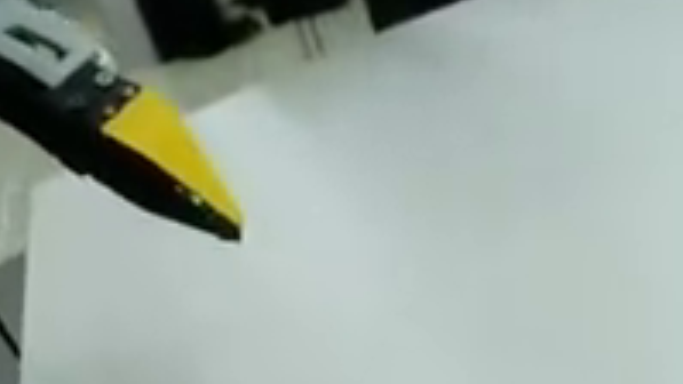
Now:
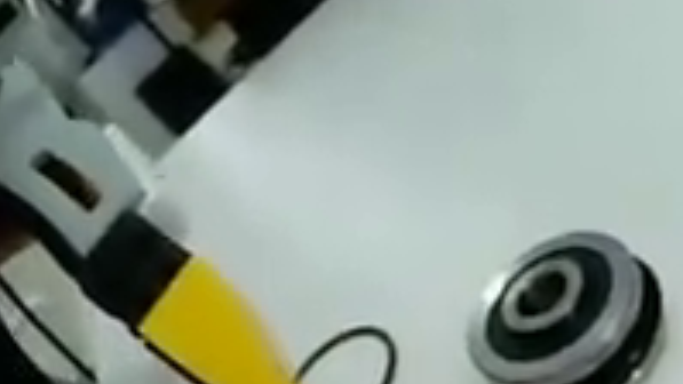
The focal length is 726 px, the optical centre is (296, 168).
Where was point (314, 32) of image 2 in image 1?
[357, 65]
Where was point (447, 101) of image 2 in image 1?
[501, 267]
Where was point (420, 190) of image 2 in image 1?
[447, 378]
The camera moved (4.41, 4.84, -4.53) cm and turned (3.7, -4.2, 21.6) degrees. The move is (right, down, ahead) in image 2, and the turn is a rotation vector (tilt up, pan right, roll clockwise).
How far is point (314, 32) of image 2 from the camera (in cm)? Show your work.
Match in image 1: (357, 65)
Lens distortion: small
Corrected for the turn = (357, 65) rotated by (-3.7, 4.2, -21.6) degrees = (375, 86)
Disparity in x = 375 - 314 = 61 px
Pixels from centre = 375 - 296 = 79 px
Depth = (focal length * move right - pixels from centre * move ahead) / disparity = (726 * 4.41 - 79 * (-4.53)) / 61 = (3201.66 - (-357.87)) / 61 = 3559.53 / 61 = 58.4 cm
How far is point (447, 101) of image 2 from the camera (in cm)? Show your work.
Match in image 1: (501, 267)
Lens distortion: too large to triangulate
Depth by eye ≈ 30.6 cm
